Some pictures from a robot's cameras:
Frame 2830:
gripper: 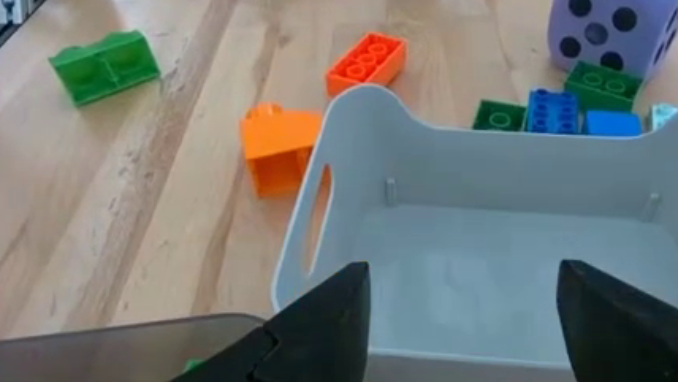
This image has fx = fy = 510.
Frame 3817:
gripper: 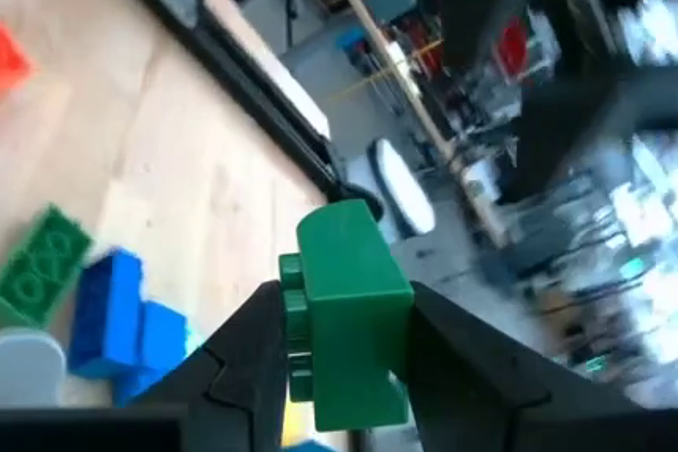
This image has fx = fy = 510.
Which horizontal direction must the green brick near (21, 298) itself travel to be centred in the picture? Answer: right
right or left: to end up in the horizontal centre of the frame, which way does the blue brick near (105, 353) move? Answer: right
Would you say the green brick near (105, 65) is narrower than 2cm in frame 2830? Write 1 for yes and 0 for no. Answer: 0
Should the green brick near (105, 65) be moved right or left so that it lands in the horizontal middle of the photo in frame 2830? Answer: right
